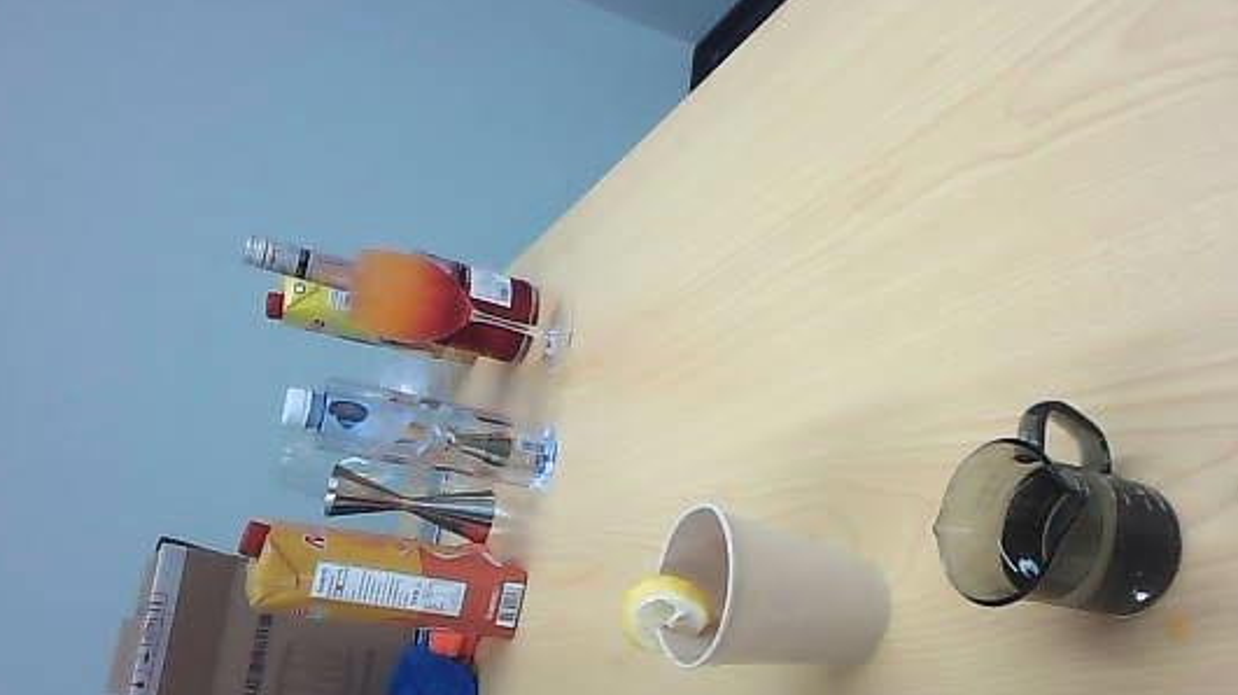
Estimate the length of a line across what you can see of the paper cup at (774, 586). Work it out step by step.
Actual size ≈ 9.0 cm
Edge pixels: (700, 586), (887, 586)
Size in the image = 887 - 700 = 187 px
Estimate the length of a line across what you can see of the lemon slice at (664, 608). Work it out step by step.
Actual size ≈ 4.3 cm
Edge pixels: (623, 625), (705, 593)
Size in the image = √((705 - 623)² + (625 - 593)²) = 88 px
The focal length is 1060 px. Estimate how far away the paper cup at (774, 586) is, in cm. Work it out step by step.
Distance = focal length × actual size / size in the image = 1060 × 9.0 / 187 = 51.0 cm
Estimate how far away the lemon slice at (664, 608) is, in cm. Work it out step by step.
Distance = focal length × actual size / size in the image = 1060 × 4.3 / 88 = 51.8 cm
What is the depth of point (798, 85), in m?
0.696
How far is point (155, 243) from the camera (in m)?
1.946
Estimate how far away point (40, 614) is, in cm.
172.3
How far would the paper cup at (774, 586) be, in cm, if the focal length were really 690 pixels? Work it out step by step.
Distance = focal length × actual size / size in the image = 690 × 9.0 / 187 = 33.2 cm
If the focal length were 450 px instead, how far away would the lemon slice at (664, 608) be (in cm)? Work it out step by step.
Distance = focal length × actual size / size in the image = 450 × 4.3 / 88 = 22.0 cm
